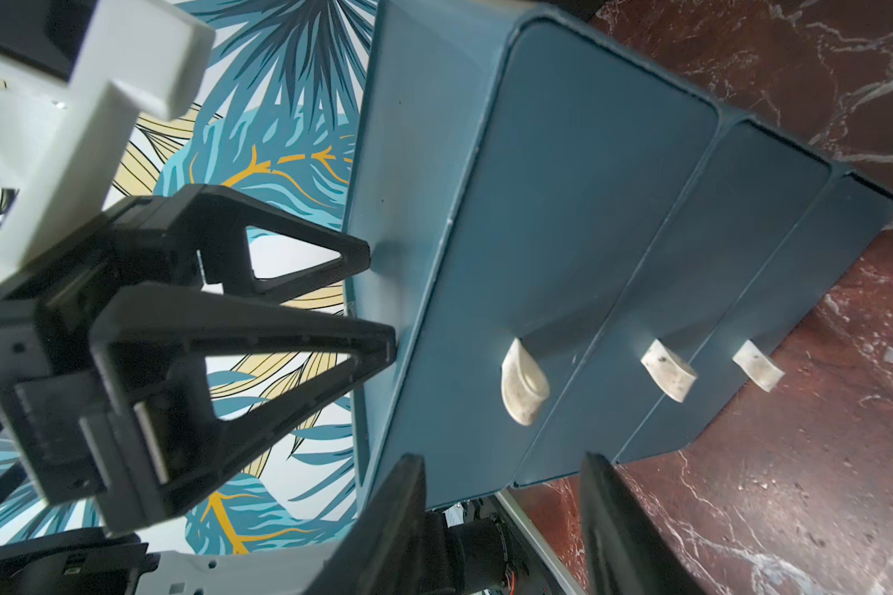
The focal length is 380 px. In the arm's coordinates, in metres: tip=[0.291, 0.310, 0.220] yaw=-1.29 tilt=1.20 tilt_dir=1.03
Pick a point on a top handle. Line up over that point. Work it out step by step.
Top handle: pixel (525, 384)
Where the gripper would land: (852, 426)
Error right in the picture ≈ -0.016 m
Error up in the picture ≈ 0.019 m
Picture right, in the arm's axes = (cos(yaw), sin(yaw)) = (cos(-1.29), sin(-1.29)) = (0.277, -0.961)
Picture up, in the arm's axes = (-sin(yaw), cos(yaw)) = (0.961, 0.277)
Move = error right × picture right + error up × picture up = -0.016 × (0.277, -0.961) + 0.019 × (0.961, 0.277) = (0.014, 0.021) m
Goal = tip + move = (0.291, 0.310) + (0.014, 0.021) = (0.305, 0.331) m
Length of the move = √(0.014² + 0.021²) = 0.025 m
Lined up before moving (within 0.02 m)? 0.025 ≥ 0.02, so no
